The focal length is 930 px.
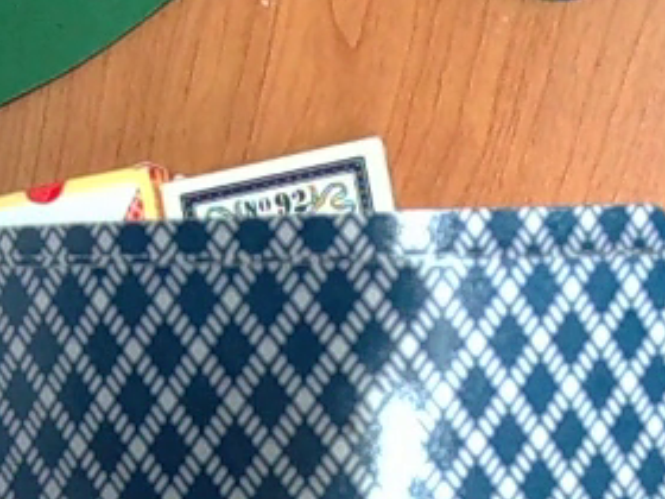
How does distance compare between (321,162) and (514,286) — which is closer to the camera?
(514,286)

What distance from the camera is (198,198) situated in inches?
10.39

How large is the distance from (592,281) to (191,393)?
0.027 meters

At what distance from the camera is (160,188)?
10.49 inches

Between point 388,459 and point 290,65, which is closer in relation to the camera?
point 388,459

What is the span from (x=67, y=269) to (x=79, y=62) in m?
0.242

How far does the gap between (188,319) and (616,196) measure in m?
0.229

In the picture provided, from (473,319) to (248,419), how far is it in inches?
0.61

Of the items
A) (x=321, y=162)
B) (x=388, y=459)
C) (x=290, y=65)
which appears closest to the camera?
(x=388, y=459)

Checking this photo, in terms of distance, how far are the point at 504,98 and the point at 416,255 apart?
22.4 centimetres

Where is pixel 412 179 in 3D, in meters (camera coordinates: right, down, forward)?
(0.023, -0.020, 0.276)

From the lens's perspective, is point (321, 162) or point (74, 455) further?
point (321, 162)

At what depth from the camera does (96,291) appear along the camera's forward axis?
0.203 feet

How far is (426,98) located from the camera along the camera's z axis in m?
0.277

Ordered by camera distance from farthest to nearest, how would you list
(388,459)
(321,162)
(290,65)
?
(290,65) → (321,162) → (388,459)

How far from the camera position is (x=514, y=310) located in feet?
0.193

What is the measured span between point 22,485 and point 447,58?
0.758 feet

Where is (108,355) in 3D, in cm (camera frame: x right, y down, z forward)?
(-1.5, 0.7, 6.2)

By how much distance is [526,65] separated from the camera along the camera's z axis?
27.3 centimetres

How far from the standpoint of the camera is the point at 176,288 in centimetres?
6.0

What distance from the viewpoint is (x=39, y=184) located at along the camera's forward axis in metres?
0.292

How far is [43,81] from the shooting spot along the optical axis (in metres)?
0.291

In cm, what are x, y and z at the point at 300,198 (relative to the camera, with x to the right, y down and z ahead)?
(-0.9, -1.4, 26.0)
